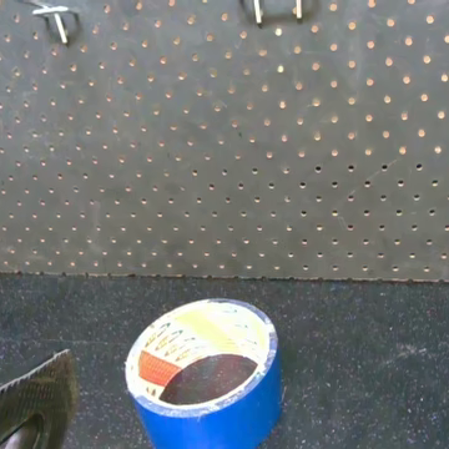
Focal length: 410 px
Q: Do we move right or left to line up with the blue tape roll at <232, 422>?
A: I'd say left.
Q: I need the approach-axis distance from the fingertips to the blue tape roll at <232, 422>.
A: About 7 cm along the axis.
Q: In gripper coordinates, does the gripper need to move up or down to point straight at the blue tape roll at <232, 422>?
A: The gripper should go down.
